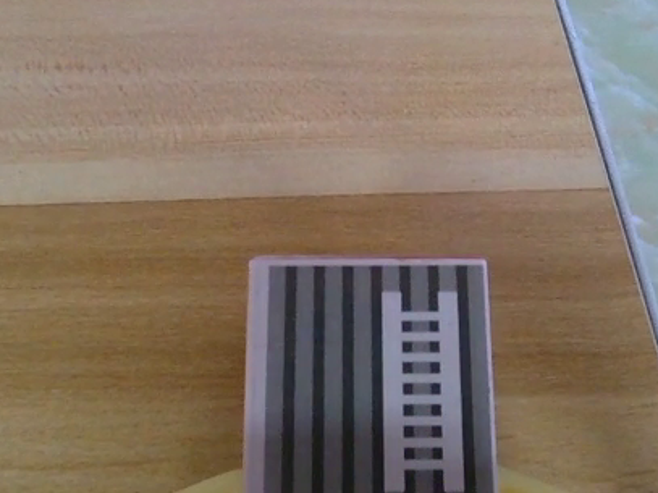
[INFO] depth of the surface at (296, 480): 6.5 cm
[INFO] Euclidean distance the surface at (537, 92) to the surface at (285, 451): 10.9 cm
[INFO] camera proximity the surface at (641, 490) vs the surface at (285, 451): the surface at (285, 451)
